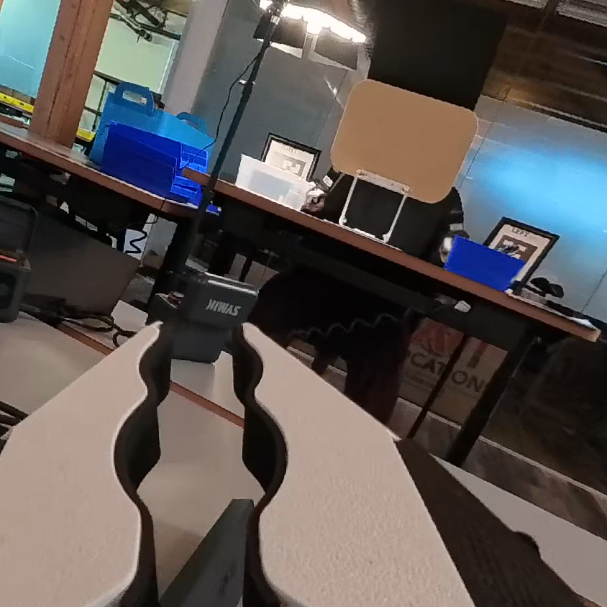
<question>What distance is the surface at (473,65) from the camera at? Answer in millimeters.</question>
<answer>It's 1541 mm away.</answer>
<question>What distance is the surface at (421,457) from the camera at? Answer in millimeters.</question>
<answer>It's 94 mm away.</answer>
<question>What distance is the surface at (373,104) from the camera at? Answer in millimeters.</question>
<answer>It's 1670 mm away.</answer>
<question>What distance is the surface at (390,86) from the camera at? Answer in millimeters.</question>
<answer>It's 1644 mm away.</answer>
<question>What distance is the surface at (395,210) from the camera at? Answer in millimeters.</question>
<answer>It's 1751 mm away.</answer>
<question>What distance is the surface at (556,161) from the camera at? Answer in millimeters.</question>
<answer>It's 3777 mm away.</answer>
